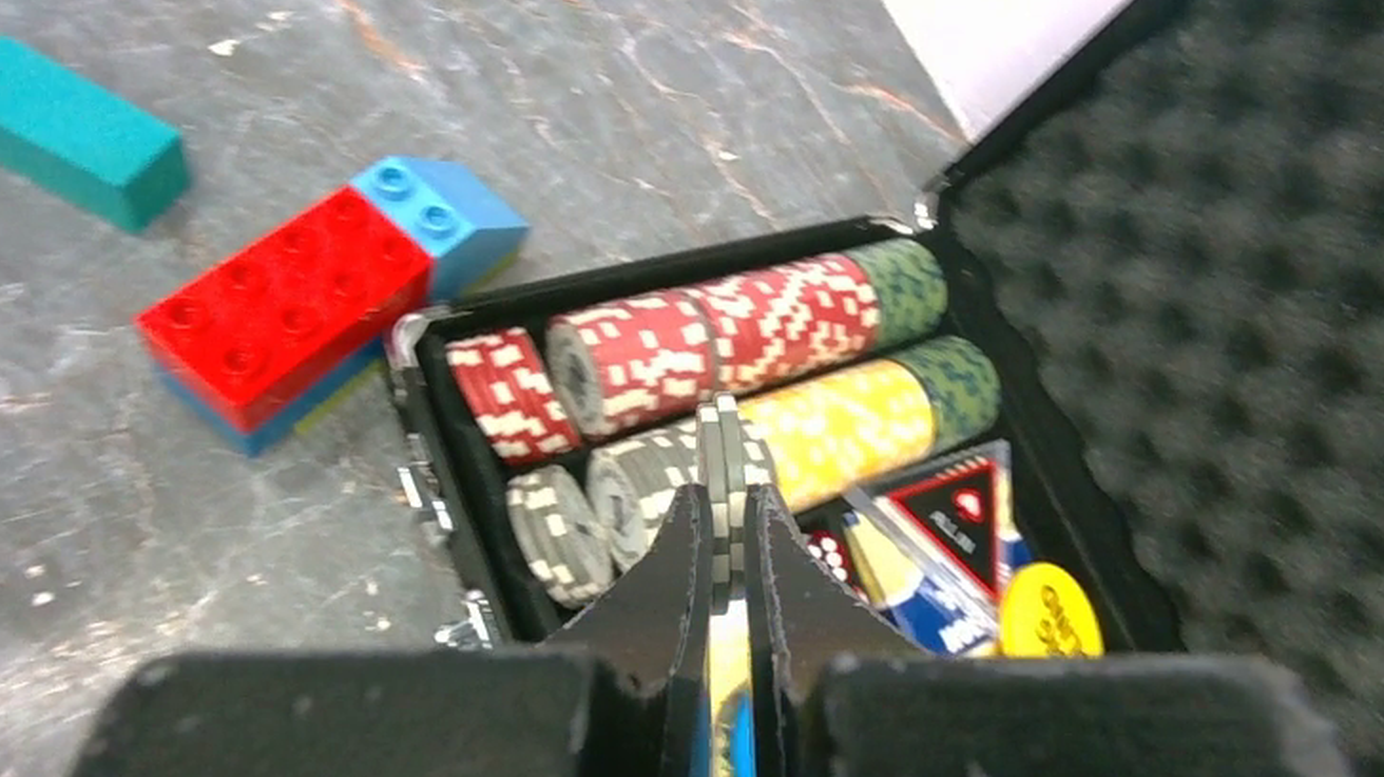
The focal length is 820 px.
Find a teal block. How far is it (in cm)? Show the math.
Pixel: (37, 118)
Endpoints: (35, 181), (90, 81)
Size in the image = √((90 - 35)² + (181 - 81)²) = 114 px
Actual size ≈ 3.2 cm
Depth = focal length · actual size / size in the image = 820 · 3.2 / 114 = 23.0 cm
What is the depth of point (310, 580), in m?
0.225
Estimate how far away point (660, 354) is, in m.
0.244
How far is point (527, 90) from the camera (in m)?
0.323
